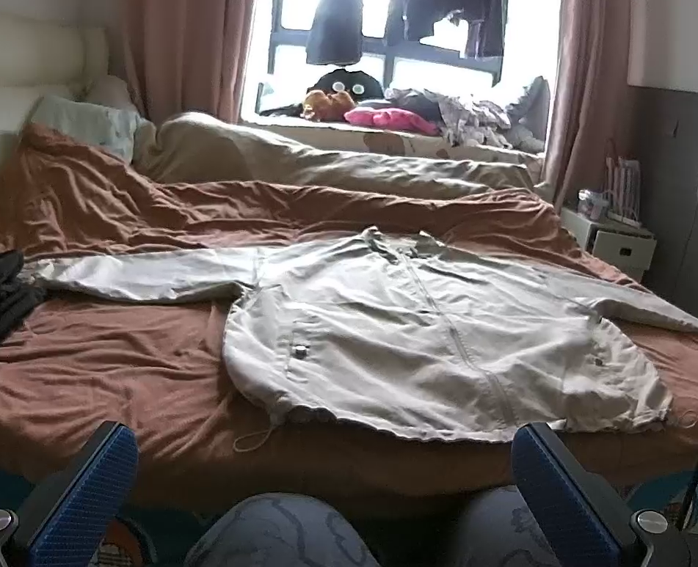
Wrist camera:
What's the spatial distance between the spot at pixel (233, 347) and the spot at pixel (542, 237)? (Unit: m)
=> Around 0.972 metres
Let me know the depth of the spot at pixel (201, 0). (Unit: m)
=> Around 1.581 metres
How far does the spot at pixel (542, 237) lie from the point of view of this shot? (Unit: m)
=> Around 1.188 metres
Estimate the camera's range to the spot at pixel (97, 356). (Unit: m)
=> Around 0.503 metres
What is the distance between the camera and the spot at pixel (233, 347)? (Unit: m)
=> Around 0.525 metres
Please compare the spot at pixel (173, 25) and the spot at pixel (78, 377) and say which is nearer to the camera.
=> The spot at pixel (78, 377)
